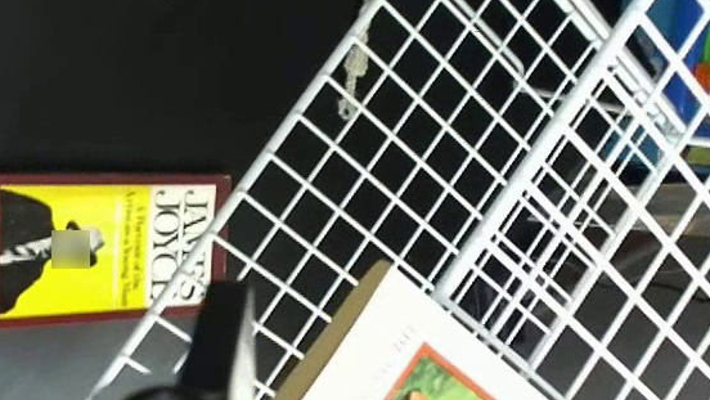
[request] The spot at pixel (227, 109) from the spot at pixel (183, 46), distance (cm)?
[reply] Somewhere around 5.6cm.
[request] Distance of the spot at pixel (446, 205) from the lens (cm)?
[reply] Close to 80.1cm.
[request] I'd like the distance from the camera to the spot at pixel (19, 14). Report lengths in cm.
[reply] The spot at pixel (19, 14) sits about 60.9cm away.
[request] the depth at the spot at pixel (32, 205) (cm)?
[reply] Estimated at 62.6cm.
